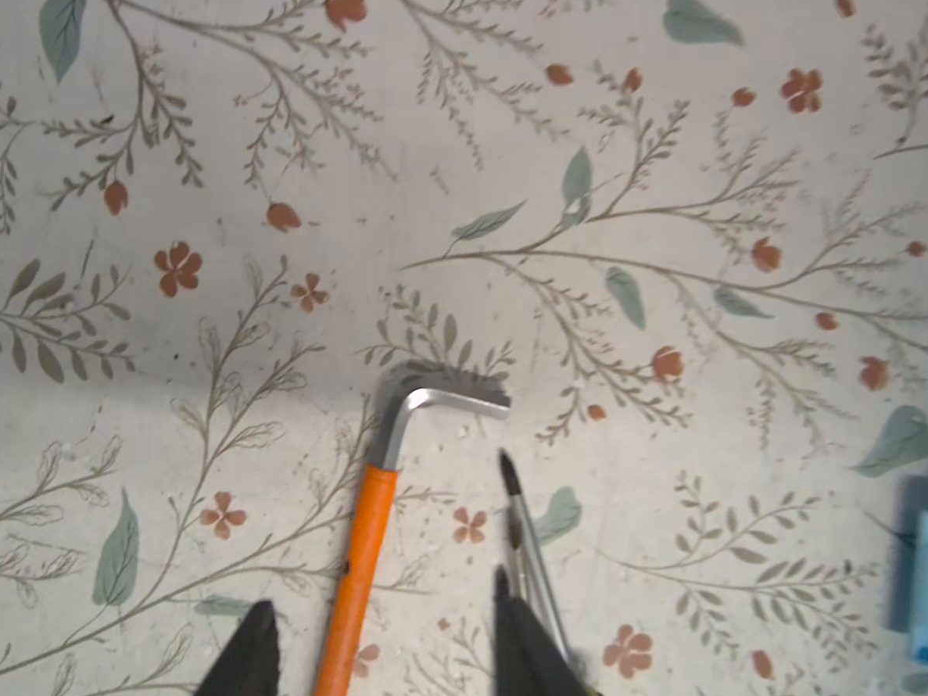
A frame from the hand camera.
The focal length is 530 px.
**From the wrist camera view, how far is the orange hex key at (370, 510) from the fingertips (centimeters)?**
7.5

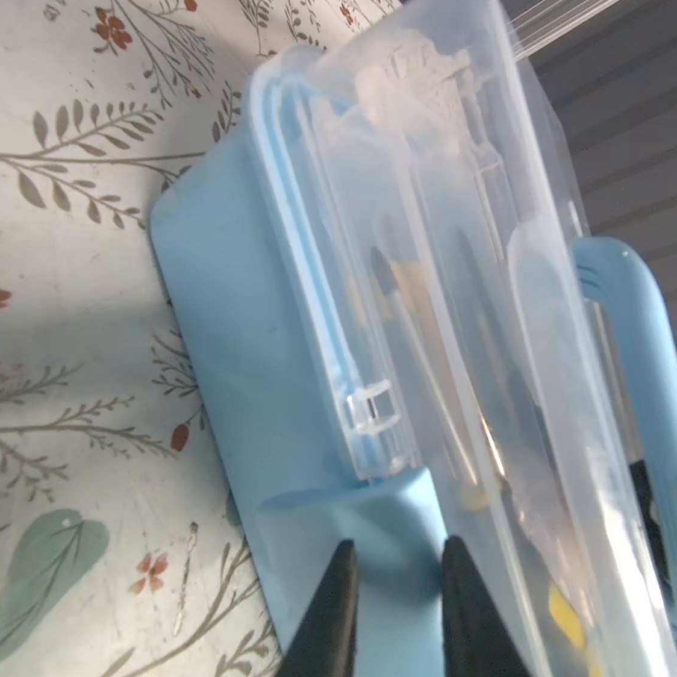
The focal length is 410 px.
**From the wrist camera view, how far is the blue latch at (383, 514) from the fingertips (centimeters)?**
1.2

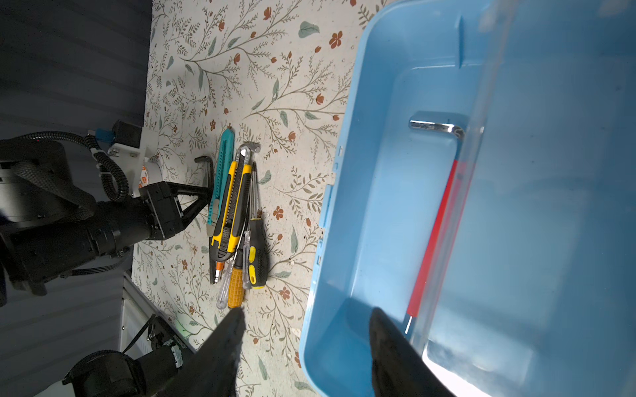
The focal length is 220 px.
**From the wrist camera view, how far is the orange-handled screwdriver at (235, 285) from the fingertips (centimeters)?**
24.7

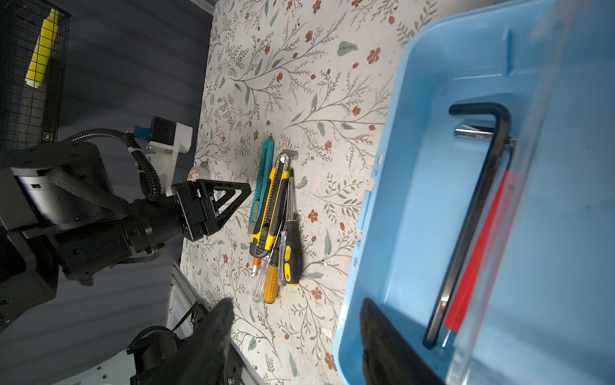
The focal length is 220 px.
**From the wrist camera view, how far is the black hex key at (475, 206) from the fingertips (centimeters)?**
16.6

